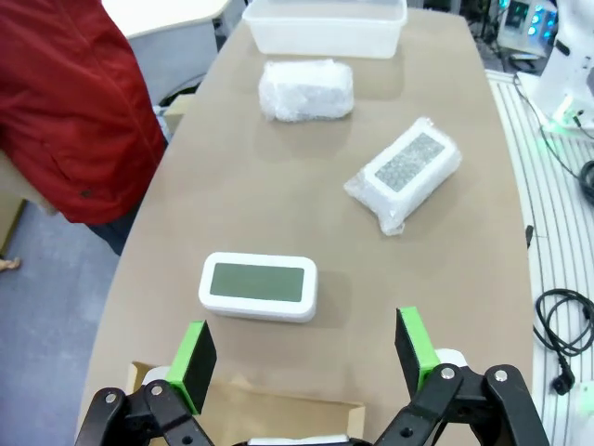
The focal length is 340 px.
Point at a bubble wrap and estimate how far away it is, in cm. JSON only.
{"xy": [405, 174], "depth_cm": 41.9}
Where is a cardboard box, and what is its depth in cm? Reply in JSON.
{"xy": [239, 413], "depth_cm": 35.4}
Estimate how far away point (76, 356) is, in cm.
131.9
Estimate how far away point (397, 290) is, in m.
0.406
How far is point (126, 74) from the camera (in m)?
0.583
